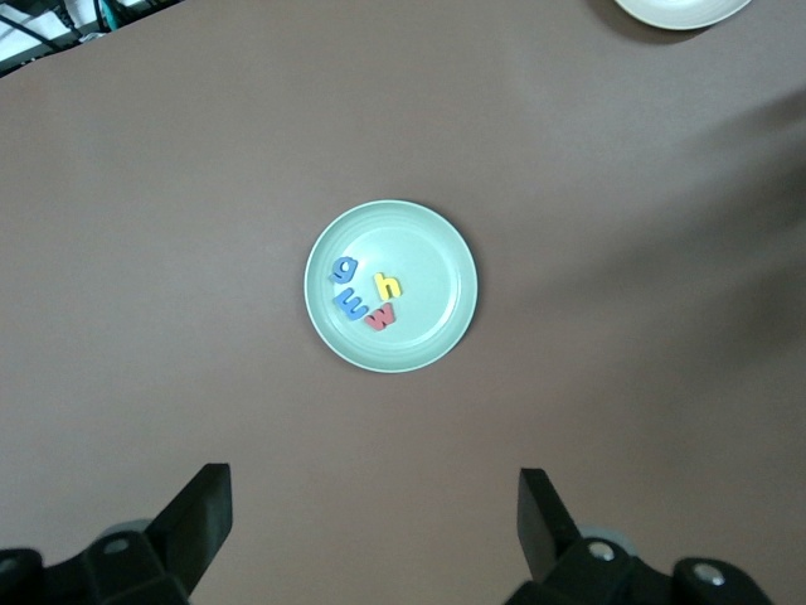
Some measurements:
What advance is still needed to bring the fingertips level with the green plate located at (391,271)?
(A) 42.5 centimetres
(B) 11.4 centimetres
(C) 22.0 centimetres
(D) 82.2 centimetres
(A)
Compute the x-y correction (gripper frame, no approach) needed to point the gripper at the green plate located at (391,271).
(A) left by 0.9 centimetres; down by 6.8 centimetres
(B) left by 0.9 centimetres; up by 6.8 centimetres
(B)
